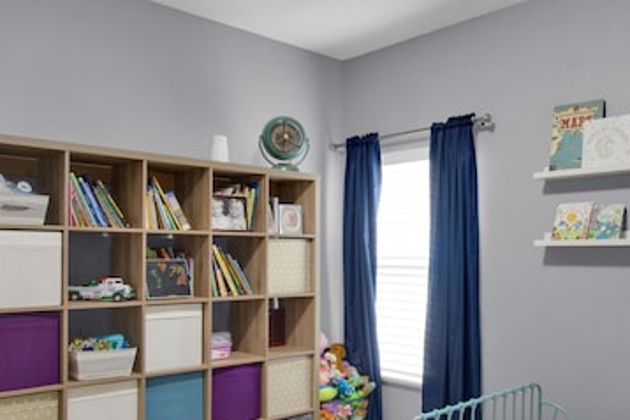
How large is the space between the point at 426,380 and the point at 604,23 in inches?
85.2

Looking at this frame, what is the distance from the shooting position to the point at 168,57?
380 centimetres

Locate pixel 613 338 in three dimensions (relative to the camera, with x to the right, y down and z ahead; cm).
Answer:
(142, 61, 284)

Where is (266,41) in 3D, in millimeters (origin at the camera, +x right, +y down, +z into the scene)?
(-285, -1059, 4211)

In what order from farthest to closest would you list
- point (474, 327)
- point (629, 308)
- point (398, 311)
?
1. point (398, 311)
2. point (474, 327)
3. point (629, 308)

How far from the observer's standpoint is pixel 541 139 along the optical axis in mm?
3233

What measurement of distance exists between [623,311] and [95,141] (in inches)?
109

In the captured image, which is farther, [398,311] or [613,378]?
[398,311]

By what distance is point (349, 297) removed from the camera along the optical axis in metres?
4.27

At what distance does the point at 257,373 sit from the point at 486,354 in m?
1.28

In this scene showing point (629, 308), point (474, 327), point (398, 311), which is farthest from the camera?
point (398, 311)

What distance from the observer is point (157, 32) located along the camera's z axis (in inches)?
148

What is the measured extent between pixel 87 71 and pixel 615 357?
3.00m

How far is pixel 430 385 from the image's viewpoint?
144 inches

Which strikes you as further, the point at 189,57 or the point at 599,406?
the point at 189,57

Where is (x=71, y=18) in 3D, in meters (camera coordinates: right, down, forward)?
(-1.19, -0.95, 3.49)

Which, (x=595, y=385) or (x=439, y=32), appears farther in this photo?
(x=439, y=32)

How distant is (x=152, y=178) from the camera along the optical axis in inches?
134

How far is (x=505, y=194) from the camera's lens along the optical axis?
3391 millimetres

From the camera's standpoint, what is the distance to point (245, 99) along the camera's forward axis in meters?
4.09

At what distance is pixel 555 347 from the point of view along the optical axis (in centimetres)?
309

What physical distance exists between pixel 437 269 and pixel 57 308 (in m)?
1.95

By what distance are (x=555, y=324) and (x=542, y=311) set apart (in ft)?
0.30
